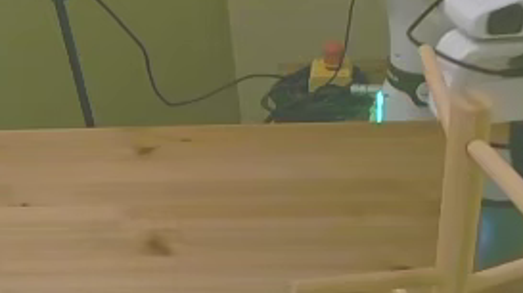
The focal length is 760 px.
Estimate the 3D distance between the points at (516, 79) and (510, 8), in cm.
6.8
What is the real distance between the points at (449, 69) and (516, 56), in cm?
6.0
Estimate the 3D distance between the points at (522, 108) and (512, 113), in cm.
0.9
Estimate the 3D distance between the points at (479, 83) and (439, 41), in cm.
4.7
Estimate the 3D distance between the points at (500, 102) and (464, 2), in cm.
8.8
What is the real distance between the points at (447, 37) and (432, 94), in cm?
4.8
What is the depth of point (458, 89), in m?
0.61
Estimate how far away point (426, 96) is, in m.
0.64
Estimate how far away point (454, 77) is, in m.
0.60
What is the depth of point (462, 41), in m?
0.59
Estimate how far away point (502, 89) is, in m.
0.62
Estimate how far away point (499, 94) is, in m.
0.62
